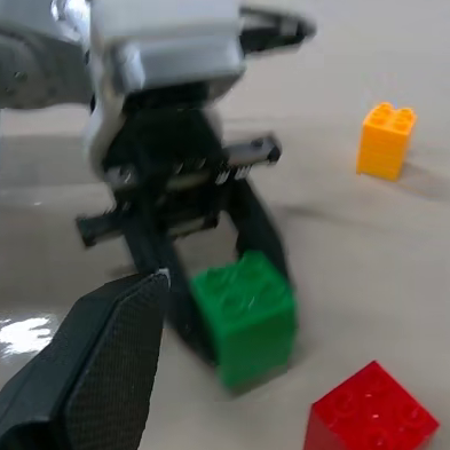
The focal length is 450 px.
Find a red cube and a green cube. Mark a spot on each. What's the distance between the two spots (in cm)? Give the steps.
Red cube: pixel (370, 431), depth ≈ 14.3 cm
Green cube: pixel (245, 300), depth ≈ 17.2 cm
Difference across the image ≈ 5.6 cm
Depth difference = 17.2 − 14.3 = 2.9 cm
Total distance = √(difference across the image² + depth difference²) = √(5.6² + 2.9²) = 6.3 cm
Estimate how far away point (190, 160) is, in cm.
17.8
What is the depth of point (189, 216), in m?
0.207
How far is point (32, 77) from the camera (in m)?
0.208
